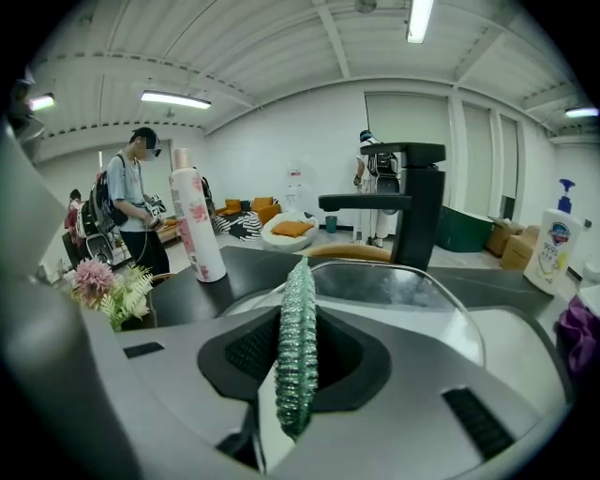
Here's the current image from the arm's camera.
closest to lens, the spot at (239, 270) or the spot at (266, 240) - The spot at (239, 270).
range delta the spot at (243, 179) minus the spot at (317, 178) - 64 cm.
the spot at (176, 245) z-depth - 269 cm.
